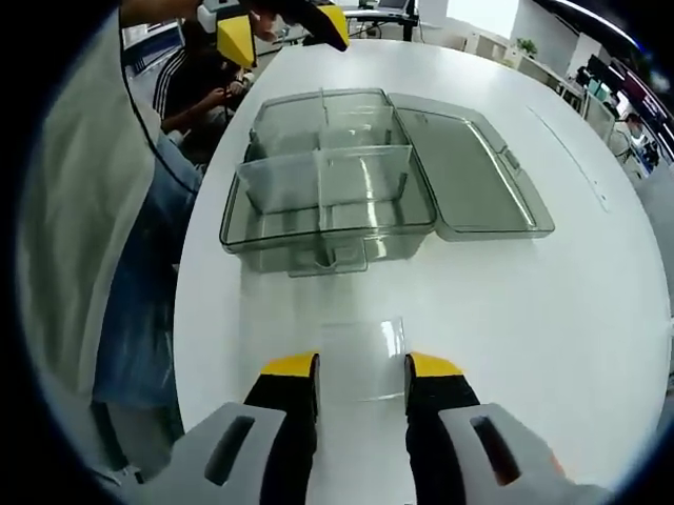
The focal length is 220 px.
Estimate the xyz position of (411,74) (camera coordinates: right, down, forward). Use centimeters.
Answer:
(10.5, -33.5, 29.6)

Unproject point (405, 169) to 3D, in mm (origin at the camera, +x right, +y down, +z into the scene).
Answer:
(35, -58, 138)

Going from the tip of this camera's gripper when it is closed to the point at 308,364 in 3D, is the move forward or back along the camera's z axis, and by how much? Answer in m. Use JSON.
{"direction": "back", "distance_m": 0.037}

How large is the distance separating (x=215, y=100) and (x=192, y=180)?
0.671m

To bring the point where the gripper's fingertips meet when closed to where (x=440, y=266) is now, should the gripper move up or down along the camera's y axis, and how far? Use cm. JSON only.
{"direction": "up", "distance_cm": 4.8}

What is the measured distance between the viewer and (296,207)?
16.4cm

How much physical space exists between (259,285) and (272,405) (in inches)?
3.66

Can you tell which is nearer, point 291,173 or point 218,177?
point 291,173

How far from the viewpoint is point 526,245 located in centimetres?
15.2

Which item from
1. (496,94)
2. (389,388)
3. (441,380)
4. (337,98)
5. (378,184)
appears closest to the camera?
(441,380)

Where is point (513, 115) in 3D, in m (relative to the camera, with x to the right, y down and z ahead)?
(0.284, -0.252, 0.258)

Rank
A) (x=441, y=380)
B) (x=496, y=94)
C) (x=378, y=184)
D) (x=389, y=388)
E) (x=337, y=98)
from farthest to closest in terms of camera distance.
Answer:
1. (x=496, y=94)
2. (x=337, y=98)
3. (x=378, y=184)
4. (x=389, y=388)
5. (x=441, y=380)

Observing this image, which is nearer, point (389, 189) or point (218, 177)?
point (389, 189)

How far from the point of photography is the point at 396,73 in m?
0.295

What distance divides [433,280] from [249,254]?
0.378 ft

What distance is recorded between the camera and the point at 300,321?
0.432 feet

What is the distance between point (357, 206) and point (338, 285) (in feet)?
0.206

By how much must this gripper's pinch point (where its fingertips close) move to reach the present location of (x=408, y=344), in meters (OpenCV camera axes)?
(0.022, -0.002, -0.003)

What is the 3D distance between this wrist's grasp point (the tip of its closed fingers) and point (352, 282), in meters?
0.043

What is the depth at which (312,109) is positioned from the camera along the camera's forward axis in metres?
0.183

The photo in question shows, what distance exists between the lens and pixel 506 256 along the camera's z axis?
0.486 feet

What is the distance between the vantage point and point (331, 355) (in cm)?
12.3

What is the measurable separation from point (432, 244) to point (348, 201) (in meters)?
0.070

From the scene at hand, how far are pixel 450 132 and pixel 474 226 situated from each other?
0.369 feet

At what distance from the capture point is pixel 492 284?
13.9cm

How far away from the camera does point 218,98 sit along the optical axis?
0.604 metres
